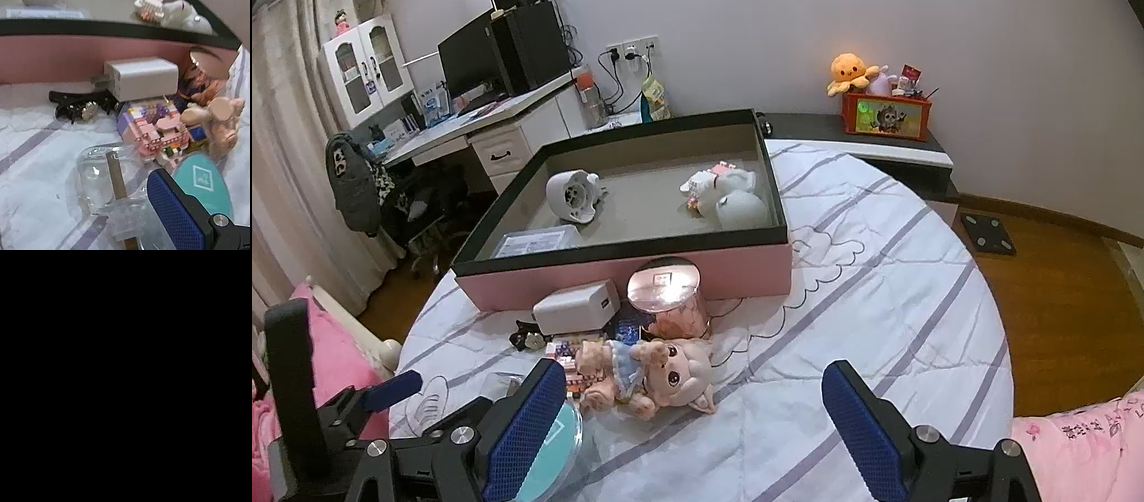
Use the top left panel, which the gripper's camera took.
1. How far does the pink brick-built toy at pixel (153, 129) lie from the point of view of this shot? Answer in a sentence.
From the viewpoint of this photo, the pink brick-built toy at pixel (153, 129) is 16.2cm away.
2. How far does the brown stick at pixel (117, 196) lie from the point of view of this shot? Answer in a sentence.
From the viewpoint of this photo, the brown stick at pixel (117, 196) is 13.5cm away.
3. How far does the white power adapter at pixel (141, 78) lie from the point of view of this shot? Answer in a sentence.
From the viewpoint of this photo, the white power adapter at pixel (141, 78) is 16.4cm away.
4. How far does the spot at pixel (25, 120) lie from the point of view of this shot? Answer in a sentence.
From the viewpoint of this photo, the spot at pixel (25, 120) is 15.0cm away.
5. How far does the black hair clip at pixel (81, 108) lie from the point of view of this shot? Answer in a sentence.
From the viewpoint of this photo, the black hair clip at pixel (81, 108) is 16.4cm away.
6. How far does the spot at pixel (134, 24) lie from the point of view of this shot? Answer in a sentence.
From the viewpoint of this photo, the spot at pixel (134, 24) is 16.8cm away.
